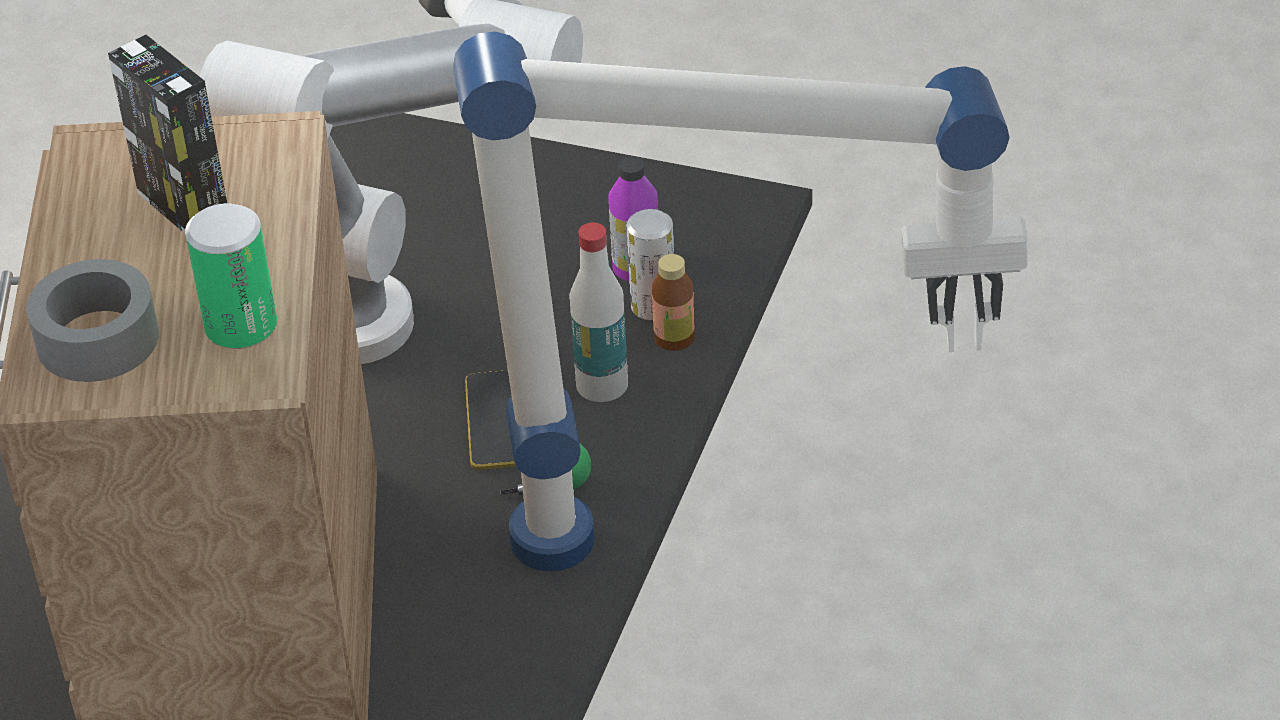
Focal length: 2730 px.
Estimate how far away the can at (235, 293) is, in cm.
248.7
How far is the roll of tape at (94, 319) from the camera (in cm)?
237.8
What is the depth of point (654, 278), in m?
3.154
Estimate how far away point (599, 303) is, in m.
3.010
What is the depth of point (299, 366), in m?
2.429
